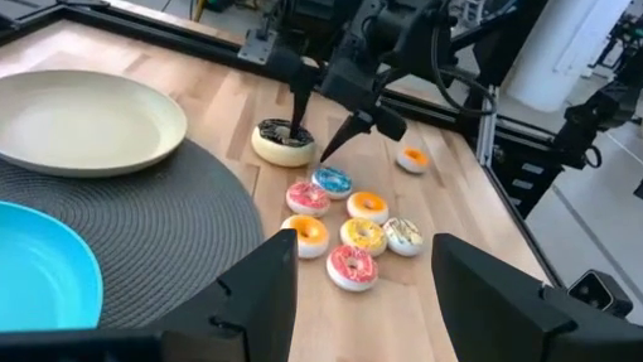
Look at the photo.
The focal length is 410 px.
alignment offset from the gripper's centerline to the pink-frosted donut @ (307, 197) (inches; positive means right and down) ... -1.6, 4.4
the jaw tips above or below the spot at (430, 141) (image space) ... below
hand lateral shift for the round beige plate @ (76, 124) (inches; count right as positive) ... -11.1
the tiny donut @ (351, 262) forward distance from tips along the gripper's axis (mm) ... 223
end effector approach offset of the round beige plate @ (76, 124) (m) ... 0.320
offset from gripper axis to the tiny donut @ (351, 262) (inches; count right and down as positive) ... 0.2, 5.6
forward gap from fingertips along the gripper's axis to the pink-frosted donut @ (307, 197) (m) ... 0.300
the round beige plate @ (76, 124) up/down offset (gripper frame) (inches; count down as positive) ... 1.5
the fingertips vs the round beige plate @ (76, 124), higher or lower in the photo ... lower
